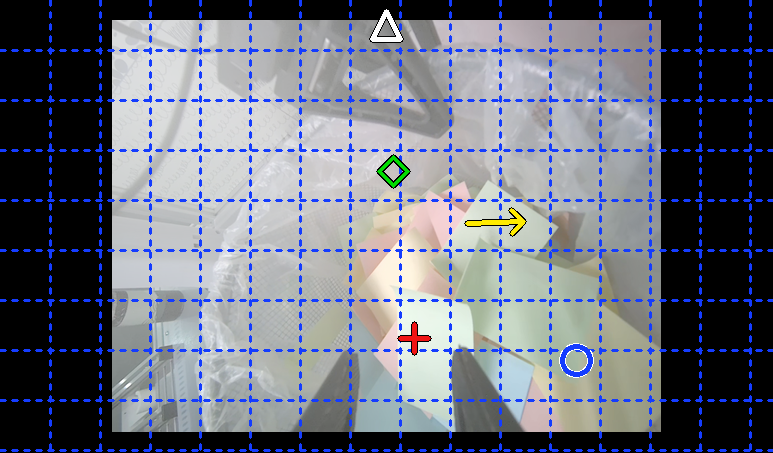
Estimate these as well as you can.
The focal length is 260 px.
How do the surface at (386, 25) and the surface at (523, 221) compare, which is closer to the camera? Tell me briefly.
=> The surface at (386, 25) is nearer.
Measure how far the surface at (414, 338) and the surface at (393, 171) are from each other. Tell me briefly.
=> The distance is about 10.5 centimetres.
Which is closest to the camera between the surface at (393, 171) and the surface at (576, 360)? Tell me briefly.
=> Looks like the surface at (576, 360).
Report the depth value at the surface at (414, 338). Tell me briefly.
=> I'd say 16.0 centimetres.
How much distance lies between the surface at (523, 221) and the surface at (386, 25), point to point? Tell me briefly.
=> Roughly 12.9 centimetres in a straight line.
